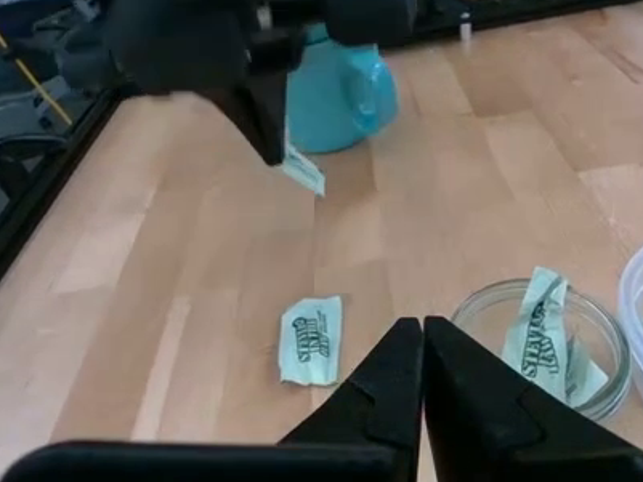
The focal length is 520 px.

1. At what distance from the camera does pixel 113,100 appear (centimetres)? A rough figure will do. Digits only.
62
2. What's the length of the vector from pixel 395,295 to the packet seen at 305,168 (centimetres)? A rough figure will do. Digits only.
10
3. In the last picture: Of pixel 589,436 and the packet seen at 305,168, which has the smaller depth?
pixel 589,436
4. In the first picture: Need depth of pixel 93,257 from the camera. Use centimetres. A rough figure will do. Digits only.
40
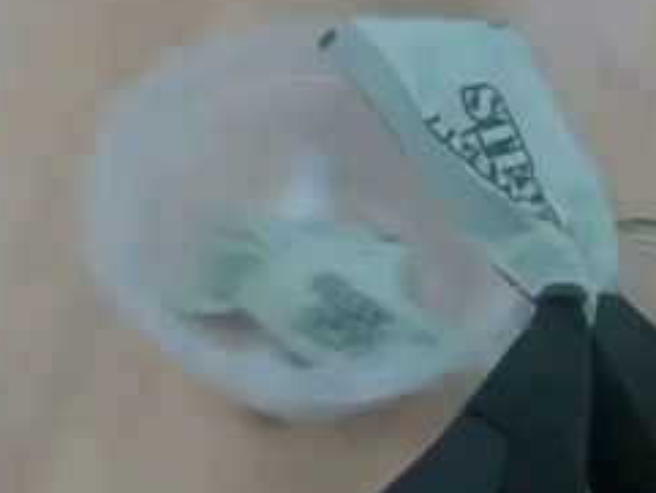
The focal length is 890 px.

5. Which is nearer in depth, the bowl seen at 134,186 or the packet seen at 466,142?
packet
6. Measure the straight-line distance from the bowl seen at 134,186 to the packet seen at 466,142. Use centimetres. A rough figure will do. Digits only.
12
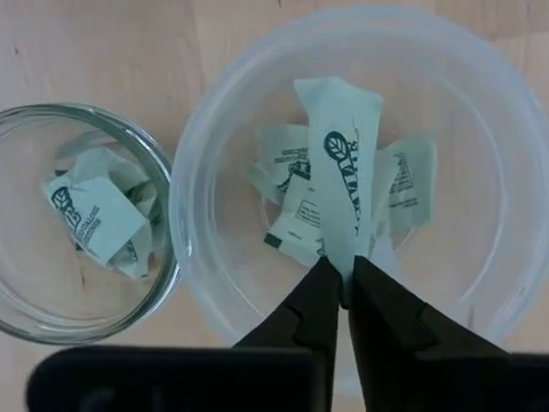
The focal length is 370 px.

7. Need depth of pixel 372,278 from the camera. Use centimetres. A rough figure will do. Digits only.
9
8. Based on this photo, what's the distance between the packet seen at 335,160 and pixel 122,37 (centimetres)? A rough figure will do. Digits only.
10
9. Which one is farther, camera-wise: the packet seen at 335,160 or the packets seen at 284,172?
packets
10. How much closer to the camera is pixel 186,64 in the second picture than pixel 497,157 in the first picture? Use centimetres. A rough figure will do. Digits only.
17
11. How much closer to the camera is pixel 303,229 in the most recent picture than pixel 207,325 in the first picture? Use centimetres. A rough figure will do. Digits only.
17
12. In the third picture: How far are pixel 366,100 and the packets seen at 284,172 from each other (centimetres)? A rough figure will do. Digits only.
4
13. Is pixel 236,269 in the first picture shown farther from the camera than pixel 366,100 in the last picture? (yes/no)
yes
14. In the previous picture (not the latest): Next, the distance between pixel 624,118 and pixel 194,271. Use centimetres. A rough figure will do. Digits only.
16
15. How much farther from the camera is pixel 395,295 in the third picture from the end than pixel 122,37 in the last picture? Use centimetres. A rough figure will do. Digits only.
15
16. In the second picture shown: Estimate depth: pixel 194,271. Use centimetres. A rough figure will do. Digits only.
24
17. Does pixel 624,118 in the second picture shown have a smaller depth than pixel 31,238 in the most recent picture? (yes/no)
no
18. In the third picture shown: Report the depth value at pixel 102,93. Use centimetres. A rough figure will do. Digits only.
15
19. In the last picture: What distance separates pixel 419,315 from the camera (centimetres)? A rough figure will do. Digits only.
7
